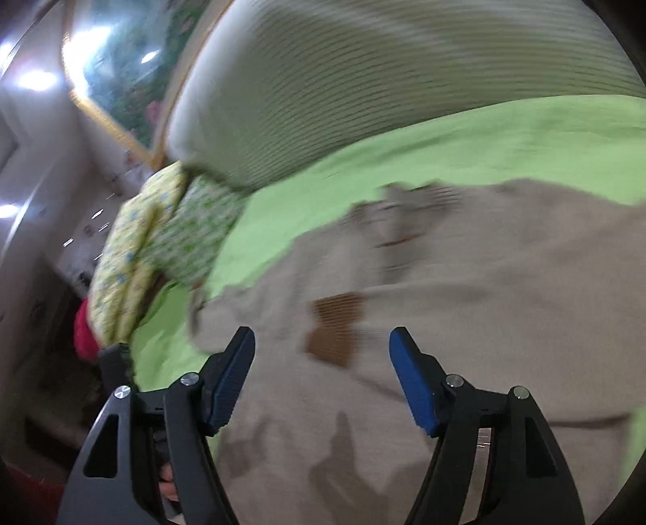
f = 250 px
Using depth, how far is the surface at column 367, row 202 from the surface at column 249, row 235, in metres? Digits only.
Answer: 0.32
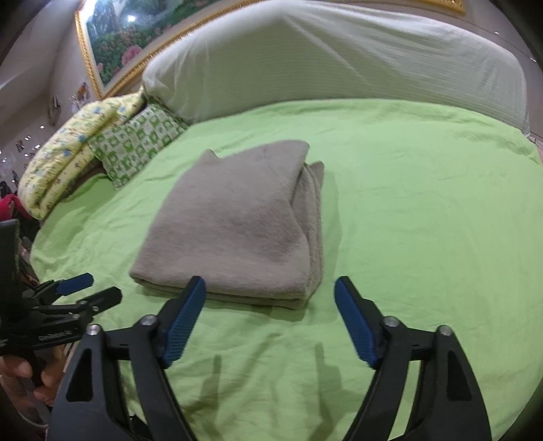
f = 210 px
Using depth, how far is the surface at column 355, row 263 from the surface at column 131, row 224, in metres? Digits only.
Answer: 0.39
